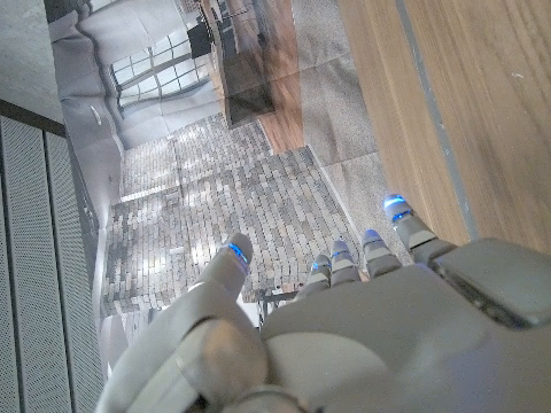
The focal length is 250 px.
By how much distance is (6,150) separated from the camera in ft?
4.113

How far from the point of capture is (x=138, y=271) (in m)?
0.677

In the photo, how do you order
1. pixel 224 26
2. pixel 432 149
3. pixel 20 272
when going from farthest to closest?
pixel 20 272 → pixel 224 26 → pixel 432 149

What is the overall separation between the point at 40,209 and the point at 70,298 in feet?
1.478

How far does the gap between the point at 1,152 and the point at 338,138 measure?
1.590 meters

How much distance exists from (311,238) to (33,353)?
4.618ft

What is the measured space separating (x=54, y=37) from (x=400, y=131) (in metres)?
1.038

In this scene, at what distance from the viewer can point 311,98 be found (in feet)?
1.933

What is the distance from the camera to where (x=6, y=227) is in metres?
1.169

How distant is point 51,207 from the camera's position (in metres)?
1.366

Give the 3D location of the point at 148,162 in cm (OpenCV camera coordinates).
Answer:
(-34.2, -10.8, 69.6)

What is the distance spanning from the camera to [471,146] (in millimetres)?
203

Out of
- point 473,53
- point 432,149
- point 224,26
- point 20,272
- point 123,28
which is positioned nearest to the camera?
point 473,53

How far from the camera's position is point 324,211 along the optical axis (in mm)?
565

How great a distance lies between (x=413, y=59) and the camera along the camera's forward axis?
26.9cm

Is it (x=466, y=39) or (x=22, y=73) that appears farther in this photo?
(x=22, y=73)

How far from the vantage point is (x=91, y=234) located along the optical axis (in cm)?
72.6

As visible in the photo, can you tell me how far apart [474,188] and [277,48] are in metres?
0.553

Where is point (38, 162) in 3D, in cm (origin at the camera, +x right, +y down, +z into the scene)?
(-125.3, -21.1, 137.0)

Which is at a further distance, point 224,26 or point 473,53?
point 224,26

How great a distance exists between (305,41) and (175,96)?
35.3 cm

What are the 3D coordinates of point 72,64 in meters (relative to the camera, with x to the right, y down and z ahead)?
(-0.606, -0.388, 0.787)

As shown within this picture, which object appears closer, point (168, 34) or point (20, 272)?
point (168, 34)
